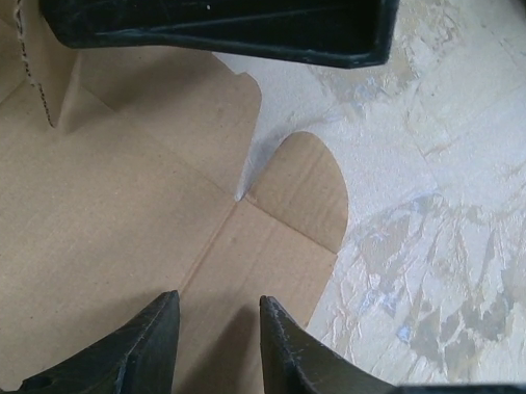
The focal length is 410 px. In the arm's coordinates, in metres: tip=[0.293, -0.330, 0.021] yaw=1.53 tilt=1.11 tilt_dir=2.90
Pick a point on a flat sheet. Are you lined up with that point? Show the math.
Flat sheet: at (57, 224)
Spot straight below the gripper: (209, 305)
Error right in the image: about -0.056 m
Error up in the image: about 0.027 m
Image right, in the arm's axes = (cos(yaw), sin(yaw)) = (cos(1.53), sin(1.53)) = (0.041, 0.999)
Image up, in the arm's axes = (-sin(yaw), cos(yaw)) = (-0.999, 0.041)
Move = error right * image right + error up * image up = -0.056 * (0.041, 0.999) + 0.027 * (-0.999, 0.041) = (-0.029, -0.055) m
New position = tip + move = (0.293, -0.330) + (-0.029, -0.055) = (0.264, -0.385) m
Distance to move = sqrt((-0.029)^2 + (-0.055)^2) = 0.062 m
Lined up (within 0.02 m)? 0.062 >= 0.02, so no
